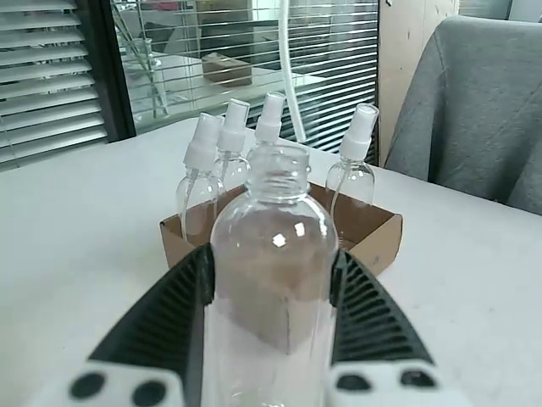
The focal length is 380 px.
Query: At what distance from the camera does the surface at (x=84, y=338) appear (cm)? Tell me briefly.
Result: Estimated at 28.7 cm.
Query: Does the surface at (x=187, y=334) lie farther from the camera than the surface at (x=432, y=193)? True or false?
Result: false
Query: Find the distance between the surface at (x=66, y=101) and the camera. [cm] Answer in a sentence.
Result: It's roughly 63.1 cm from the lens.
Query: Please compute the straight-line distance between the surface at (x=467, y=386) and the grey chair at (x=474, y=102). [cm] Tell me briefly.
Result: Close to 34.4 cm.
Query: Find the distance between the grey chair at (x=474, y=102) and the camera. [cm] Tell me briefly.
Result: Approximately 46.4 cm.
